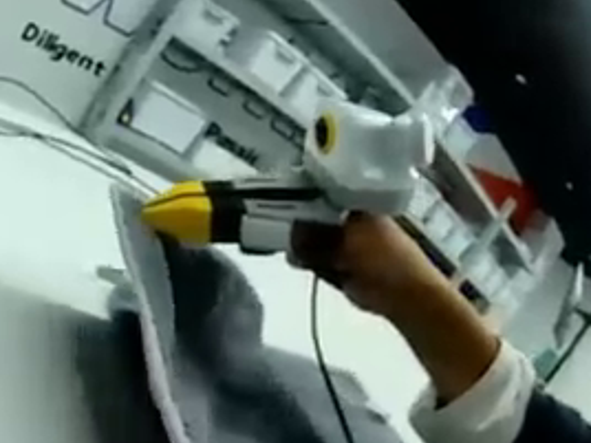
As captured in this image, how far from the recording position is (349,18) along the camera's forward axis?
3.121 meters

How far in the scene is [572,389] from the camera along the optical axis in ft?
16.653

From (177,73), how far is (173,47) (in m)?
0.172

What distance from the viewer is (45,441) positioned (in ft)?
0.485

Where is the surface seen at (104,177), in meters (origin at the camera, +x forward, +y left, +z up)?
(0.680, 0.286, 0.077)

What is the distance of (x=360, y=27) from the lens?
3.189 metres

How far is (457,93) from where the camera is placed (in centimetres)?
303.1

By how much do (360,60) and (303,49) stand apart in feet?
1.351

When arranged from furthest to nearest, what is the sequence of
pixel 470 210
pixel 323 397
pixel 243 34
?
pixel 470 210, pixel 243 34, pixel 323 397

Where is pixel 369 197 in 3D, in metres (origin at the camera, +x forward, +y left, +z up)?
(0.300, -0.047, 0.017)

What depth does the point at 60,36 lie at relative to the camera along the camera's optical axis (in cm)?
225.3

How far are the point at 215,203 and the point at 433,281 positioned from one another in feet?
0.527

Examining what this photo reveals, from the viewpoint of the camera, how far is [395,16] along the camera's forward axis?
3292 millimetres

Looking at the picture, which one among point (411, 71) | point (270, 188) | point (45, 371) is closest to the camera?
point (45, 371)

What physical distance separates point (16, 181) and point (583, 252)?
6075mm

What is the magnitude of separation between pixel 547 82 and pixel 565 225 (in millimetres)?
2504

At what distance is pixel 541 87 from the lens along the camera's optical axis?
311.9cm

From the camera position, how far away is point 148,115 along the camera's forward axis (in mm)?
2364

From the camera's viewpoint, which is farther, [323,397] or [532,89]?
[532,89]

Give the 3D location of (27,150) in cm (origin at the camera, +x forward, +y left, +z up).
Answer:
(54.9, 34.4, 11.2)

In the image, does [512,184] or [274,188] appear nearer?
[274,188]

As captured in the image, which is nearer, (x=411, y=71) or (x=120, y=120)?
(x=120, y=120)

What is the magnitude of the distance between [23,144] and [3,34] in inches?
83.62
